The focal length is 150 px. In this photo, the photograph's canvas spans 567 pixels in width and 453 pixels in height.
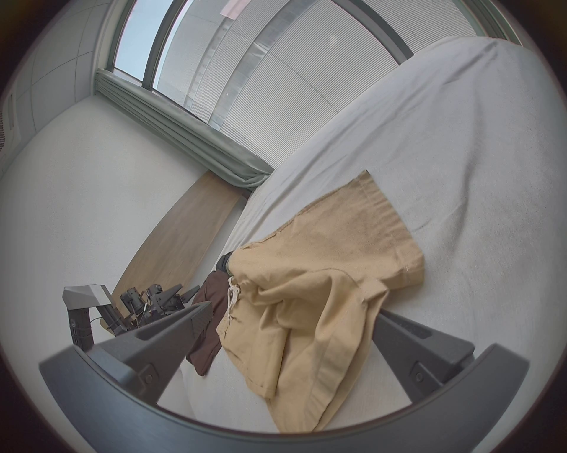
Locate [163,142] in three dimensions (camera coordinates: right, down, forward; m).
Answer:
(-1.162, -0.817, 1.119)

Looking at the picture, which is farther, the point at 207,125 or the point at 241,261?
the point at 207,125

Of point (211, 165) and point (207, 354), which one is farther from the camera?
point (211, 165)

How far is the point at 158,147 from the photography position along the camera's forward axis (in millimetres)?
1071

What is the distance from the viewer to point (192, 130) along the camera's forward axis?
1017mm

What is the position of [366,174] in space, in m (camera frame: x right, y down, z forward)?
(0.154, -0.099, 0.256)

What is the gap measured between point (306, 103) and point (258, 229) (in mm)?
972

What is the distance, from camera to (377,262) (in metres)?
0.15

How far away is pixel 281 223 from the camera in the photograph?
458 millimetres

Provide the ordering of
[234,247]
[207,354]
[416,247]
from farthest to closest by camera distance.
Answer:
1. [234,247]
2. [207,354]
3. [416,247]

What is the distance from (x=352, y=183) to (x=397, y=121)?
200 millimetres

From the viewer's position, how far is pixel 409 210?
0.15 m

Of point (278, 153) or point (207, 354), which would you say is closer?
point (207, 354)

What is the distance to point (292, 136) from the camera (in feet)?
3.63

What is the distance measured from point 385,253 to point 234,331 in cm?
35.2

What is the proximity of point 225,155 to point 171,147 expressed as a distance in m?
0.60

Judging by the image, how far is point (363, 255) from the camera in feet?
0.57

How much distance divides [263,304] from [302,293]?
0.11 meters

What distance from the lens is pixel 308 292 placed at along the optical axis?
0.531 feet

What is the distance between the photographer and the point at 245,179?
4.241 ft

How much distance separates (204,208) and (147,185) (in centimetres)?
51.0

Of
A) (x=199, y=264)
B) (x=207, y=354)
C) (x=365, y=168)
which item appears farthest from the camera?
(x=199, y=264)

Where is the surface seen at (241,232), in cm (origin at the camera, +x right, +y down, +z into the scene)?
(-23.8, 3.0, 84.4)
